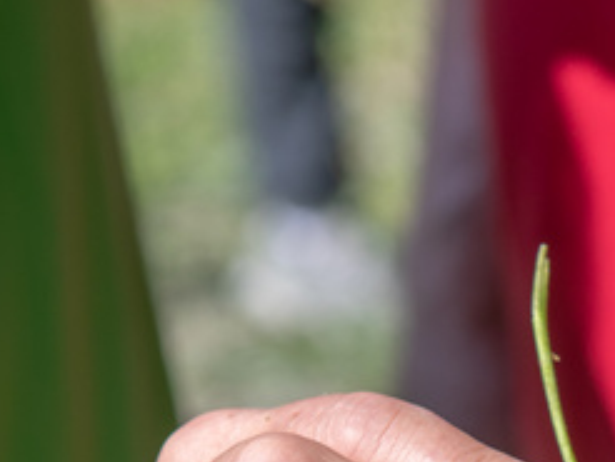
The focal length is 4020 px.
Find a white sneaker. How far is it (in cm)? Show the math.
Pixel: (313, 270)
Endpoints: (236, 263), (396, 280)
Size in the image = sqrt((396 - 236)**2 + (280 - 263)**2) = 161 px
Real size ~ 20.0 cm
Depth = focal length * real size / size in the image = 4020 * 20.0 / 161 = 499.4 cm
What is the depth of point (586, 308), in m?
1.565
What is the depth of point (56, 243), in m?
1.558
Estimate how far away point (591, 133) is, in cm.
152.7
